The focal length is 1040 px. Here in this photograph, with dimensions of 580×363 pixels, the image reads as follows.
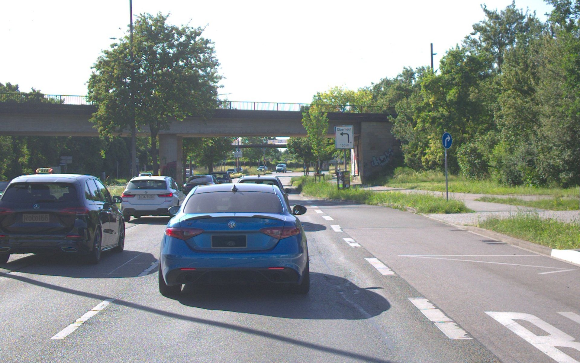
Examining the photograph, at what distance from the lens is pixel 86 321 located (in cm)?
1100

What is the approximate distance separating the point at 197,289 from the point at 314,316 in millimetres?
1454

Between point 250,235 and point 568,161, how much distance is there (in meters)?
36.7

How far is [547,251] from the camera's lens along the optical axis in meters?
20.5

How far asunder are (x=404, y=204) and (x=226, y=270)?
33.1 m

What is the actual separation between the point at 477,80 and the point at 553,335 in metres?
69.4

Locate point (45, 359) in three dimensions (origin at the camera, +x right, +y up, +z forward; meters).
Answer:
(-2.04, -1.52, 8.72)

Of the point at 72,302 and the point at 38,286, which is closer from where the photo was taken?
the point at 72,302

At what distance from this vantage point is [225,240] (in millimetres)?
11884

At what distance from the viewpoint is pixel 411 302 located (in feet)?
42.0

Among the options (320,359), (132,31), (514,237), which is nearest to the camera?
(320,359)

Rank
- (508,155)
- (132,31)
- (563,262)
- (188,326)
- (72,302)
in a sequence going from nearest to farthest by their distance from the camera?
(188,326), (72,302), (563,262), (508,155), (132,31)

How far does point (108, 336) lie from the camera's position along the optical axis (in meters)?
10.0

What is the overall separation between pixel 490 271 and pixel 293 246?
19.2 feet

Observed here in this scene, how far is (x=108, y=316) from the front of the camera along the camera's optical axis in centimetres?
1151

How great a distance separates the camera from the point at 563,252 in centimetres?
1979

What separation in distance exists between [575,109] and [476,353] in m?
34.4

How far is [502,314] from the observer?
38.2 ft

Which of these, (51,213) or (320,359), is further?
(51,213)

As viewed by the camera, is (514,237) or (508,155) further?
(508,155)

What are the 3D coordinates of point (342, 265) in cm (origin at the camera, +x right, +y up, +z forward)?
(94, -151, 1794)

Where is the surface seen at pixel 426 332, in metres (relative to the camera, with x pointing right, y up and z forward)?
(1.38, -1.54, 10.35)

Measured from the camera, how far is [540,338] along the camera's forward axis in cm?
992
